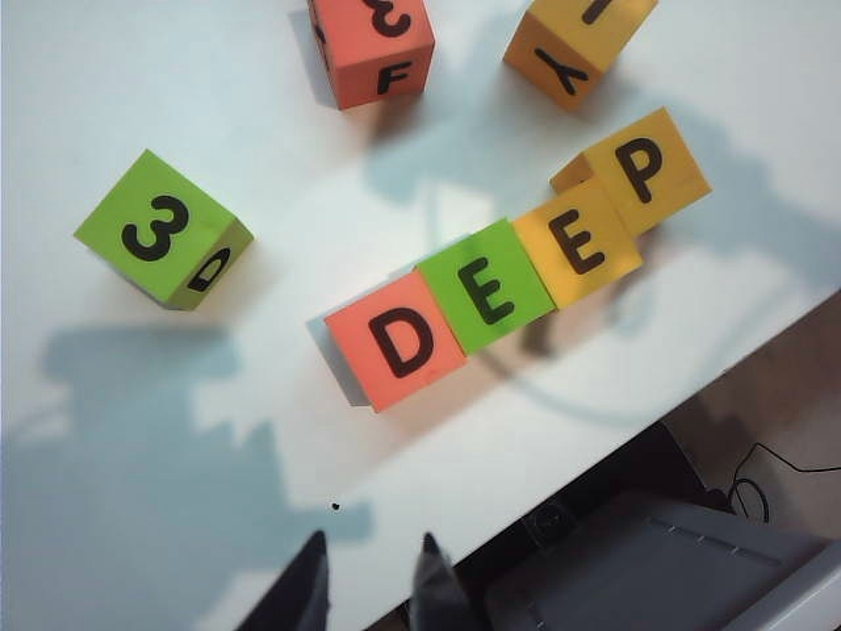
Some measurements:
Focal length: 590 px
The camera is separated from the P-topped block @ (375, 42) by 0.284 meters.
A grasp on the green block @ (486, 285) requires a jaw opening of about 0.048 meters.
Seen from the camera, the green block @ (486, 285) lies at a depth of 0.285 meters.
